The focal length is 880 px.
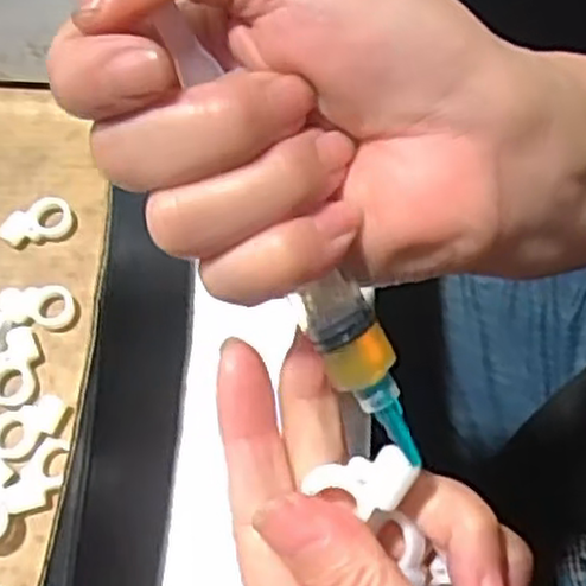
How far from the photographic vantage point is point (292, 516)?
209 mm

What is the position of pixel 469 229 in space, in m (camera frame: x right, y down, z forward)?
(0.040, -0.015, 0.197)

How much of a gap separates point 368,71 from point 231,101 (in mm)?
31

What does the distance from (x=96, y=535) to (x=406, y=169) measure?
0.226 metres

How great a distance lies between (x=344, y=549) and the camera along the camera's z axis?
20.9 cm

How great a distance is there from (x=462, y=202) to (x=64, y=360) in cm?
22.2

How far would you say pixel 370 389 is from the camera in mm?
208

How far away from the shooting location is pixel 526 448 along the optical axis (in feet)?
1.581

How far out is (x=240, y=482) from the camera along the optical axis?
0.219 meters

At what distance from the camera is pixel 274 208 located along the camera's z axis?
186 mm

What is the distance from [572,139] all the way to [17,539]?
0.835 feet

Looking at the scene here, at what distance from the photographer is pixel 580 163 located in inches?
8.29

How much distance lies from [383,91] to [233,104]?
0.034m

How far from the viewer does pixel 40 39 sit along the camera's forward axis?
0.388m

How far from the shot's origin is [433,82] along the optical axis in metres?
0.187

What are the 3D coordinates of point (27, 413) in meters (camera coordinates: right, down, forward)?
(-0.103, 0.046, 0.357)

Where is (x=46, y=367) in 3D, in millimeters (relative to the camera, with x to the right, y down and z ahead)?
(-99, 29, 367)
